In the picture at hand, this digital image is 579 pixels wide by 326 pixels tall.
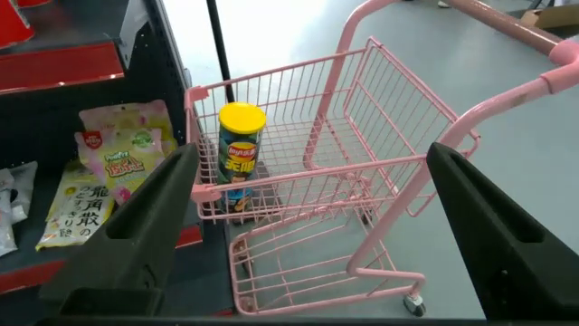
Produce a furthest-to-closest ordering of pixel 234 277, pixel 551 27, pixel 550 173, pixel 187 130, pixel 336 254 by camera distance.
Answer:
pixel 551 27 → pixel 550 173 → pixel 336 254 → pixel 234 277 → pixel 187 130

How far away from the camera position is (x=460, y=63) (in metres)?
2.341

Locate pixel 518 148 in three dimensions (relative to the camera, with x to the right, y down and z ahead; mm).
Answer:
(1278, -80, 1625)

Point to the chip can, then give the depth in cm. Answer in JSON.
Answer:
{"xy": [241, 148], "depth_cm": 44.2}

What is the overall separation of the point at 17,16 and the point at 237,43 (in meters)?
2.097

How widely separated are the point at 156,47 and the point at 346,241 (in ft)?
3.055

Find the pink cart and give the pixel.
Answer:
[403,158]

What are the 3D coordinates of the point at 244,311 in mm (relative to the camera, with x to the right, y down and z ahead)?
(-129, 448, 897)

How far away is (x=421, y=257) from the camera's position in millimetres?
1186

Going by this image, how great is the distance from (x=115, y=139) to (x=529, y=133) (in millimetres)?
2079

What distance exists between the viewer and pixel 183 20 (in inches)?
92.80

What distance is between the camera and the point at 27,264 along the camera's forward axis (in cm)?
60.5

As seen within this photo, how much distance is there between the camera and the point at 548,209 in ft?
4.535

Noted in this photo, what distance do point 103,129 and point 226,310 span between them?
62.5cm

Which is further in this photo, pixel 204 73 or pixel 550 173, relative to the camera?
pixel 204 73

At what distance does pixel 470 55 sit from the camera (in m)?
2.415

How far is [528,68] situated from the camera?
2.308 m

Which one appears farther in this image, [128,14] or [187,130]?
[187,130]

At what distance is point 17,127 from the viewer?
0.706 metres
